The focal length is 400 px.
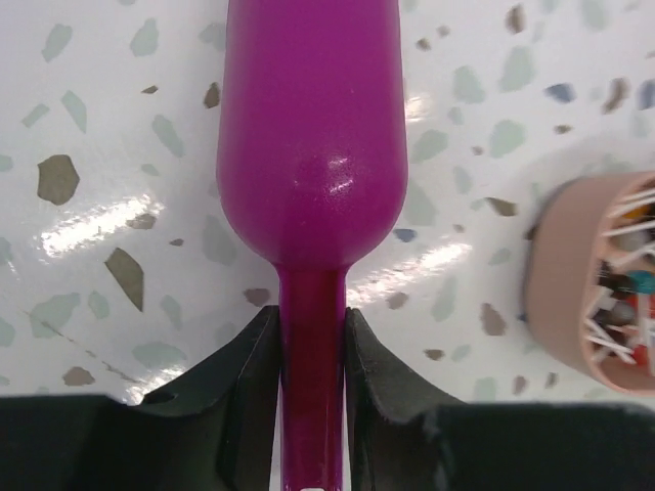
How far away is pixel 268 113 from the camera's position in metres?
0.10

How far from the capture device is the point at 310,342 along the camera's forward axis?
0.12m

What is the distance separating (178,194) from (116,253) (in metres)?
0.03

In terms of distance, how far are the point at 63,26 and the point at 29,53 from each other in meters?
0.02

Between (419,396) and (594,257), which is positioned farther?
(594,257)

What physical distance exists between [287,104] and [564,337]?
0.525ft

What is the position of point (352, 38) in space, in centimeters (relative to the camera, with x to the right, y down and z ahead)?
(0.5, -5.5, 10.4)

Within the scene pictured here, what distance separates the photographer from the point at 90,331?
0.16 metres

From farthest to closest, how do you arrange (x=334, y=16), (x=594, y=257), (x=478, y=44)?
(x=478, y=44), (x=594, y=257), (x=334, y=16)

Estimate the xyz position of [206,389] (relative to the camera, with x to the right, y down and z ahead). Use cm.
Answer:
(-2.4, 2.6, 7.4)

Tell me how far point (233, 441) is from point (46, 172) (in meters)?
0.14

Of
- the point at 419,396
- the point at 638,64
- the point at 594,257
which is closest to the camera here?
the point at 419,396

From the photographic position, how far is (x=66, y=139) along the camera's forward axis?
149 millimetres

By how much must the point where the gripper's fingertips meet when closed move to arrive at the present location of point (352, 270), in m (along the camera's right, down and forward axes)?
(0.017, -0.014, 0.035)

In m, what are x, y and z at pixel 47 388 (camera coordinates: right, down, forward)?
(-0.115, 0.056, 0.158)

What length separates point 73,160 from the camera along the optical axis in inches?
5.93

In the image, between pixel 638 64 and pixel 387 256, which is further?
pixel 638 64

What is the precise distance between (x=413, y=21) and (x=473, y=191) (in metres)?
0.08

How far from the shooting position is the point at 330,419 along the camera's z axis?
11.8 cm

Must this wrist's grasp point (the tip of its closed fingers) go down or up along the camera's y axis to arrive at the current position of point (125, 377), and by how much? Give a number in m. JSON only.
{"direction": "down", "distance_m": 0.030}

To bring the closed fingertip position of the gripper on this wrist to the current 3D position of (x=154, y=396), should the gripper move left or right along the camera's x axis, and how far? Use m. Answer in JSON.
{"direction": "left", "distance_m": 0.024}

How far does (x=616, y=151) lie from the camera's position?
0.696ft

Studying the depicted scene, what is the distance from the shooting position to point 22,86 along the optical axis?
144 mm

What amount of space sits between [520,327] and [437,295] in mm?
54

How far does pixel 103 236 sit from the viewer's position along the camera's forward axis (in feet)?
0.51

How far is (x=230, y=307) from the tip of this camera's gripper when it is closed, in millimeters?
44

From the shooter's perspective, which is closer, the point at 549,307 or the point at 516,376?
the point at 549,307
